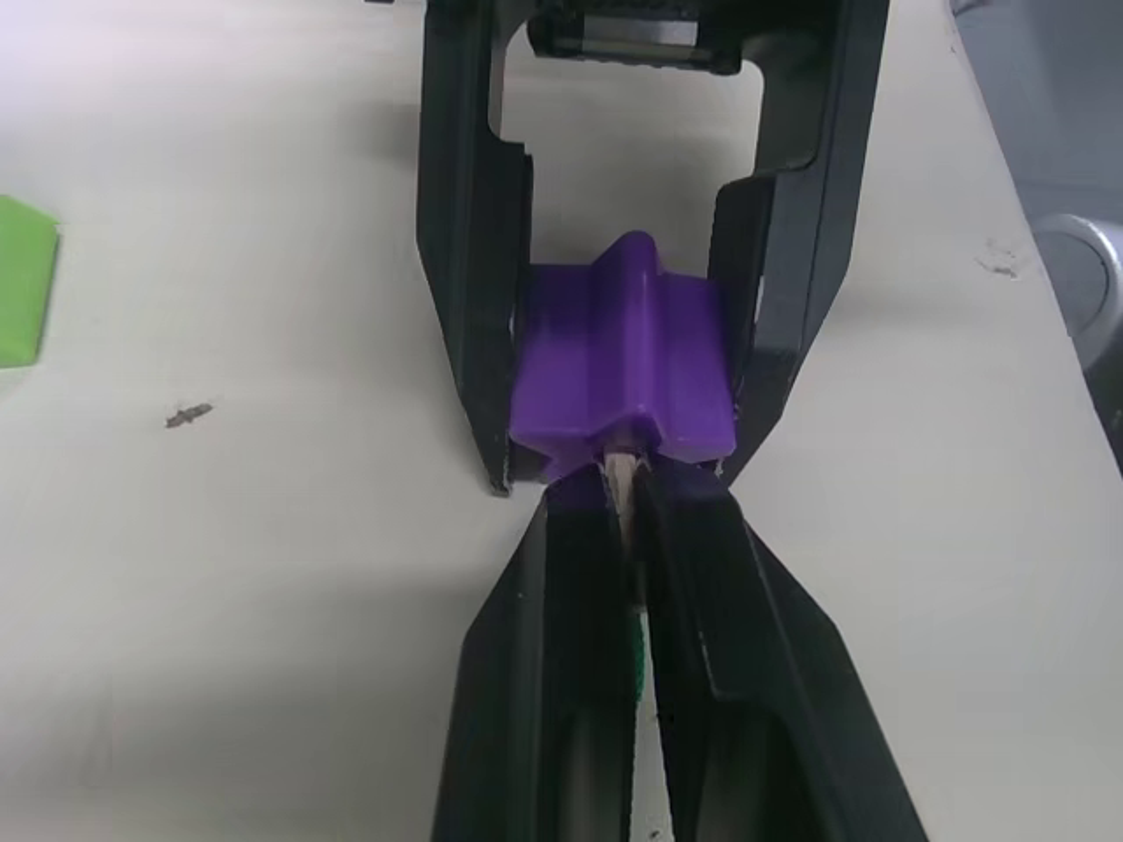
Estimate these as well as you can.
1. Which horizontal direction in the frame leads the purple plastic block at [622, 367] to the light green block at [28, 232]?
Left
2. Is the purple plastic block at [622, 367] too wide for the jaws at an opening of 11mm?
Yep
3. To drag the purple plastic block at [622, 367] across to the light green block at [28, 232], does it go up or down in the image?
Up
